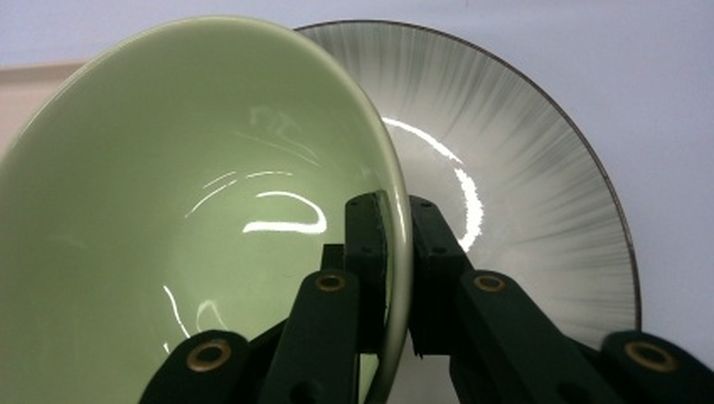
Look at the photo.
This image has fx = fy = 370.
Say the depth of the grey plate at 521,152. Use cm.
11.9cm
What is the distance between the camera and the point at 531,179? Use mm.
119mm
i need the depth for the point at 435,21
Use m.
0.157m
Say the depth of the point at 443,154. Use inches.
5.5in
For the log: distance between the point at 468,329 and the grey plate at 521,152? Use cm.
7.5cm
